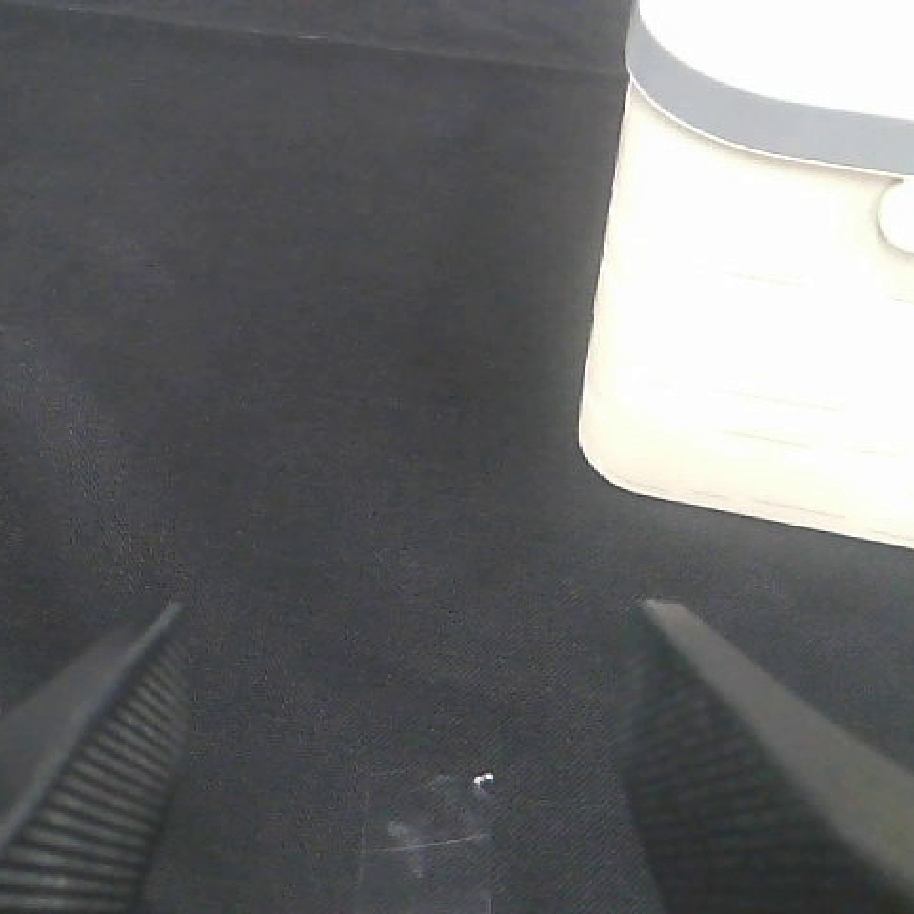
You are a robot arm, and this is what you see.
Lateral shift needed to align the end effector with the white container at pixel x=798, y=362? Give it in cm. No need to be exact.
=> right: 14 cm
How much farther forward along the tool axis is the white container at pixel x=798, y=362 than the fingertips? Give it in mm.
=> 218 mm
